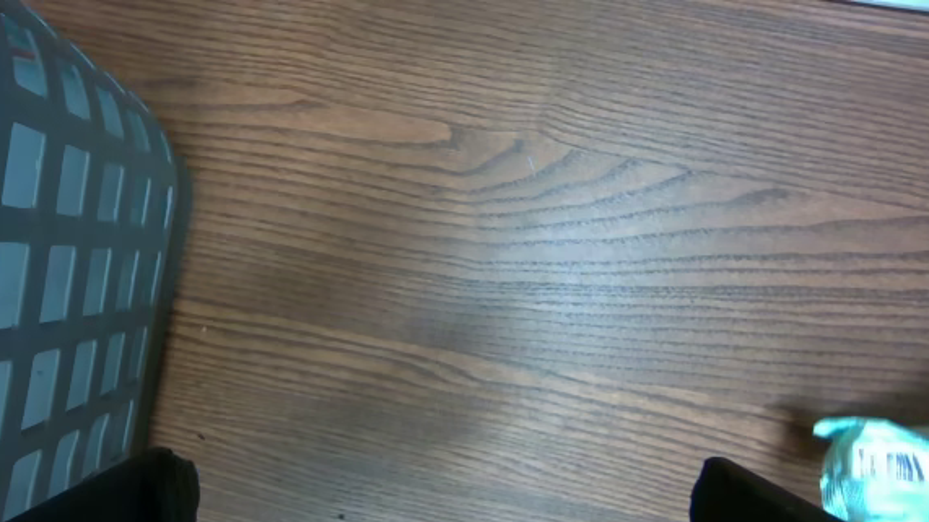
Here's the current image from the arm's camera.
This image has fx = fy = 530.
In this image, the grey slotted plastic basket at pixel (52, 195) sits on the gripper's left.
For the jaws to point directly at the grey slotted plastic basket, the camera frame direction is up.
The approach depth from the fingertips to the grey slotted plastic basket is about 92 mm.
